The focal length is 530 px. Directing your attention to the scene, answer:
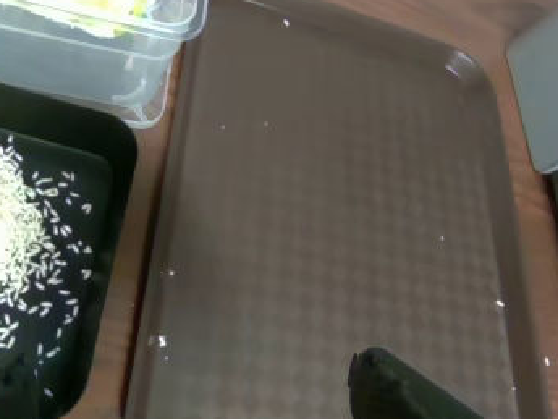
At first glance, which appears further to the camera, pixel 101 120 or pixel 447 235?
pixel 447 235

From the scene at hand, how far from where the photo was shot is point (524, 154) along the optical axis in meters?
0.540

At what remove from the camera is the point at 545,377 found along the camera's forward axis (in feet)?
1.419

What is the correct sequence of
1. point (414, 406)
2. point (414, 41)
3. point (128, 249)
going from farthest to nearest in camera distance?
point (414, 41)
point (128, 249)
point (414, 406)

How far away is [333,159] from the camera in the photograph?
0.438 m

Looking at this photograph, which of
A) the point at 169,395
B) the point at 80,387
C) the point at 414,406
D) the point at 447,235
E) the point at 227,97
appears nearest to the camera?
the point at 414,406

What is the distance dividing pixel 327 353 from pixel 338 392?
0.026 meters

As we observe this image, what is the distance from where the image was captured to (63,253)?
0.317m

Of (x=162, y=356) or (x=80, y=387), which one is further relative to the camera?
(x=162, y=356)

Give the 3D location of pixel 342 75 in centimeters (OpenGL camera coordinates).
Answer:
(5.4, 11.9, -47.8)

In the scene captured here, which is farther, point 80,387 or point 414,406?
point 80,387

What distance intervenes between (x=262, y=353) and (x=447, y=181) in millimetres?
233

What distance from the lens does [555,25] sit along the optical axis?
545 millimetres

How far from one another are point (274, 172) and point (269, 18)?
154 millimetres

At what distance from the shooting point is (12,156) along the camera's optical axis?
32.4 cm

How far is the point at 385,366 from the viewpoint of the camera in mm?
89

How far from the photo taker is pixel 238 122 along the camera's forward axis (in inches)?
16.24

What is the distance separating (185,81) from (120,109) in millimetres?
59

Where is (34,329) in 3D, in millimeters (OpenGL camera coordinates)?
(-144, -71, -294)

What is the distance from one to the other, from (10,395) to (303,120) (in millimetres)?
378

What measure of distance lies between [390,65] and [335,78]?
0.068 metres

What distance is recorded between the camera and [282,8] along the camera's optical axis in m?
0.477

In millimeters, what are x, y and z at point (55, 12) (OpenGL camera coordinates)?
(-128, 113, -281)
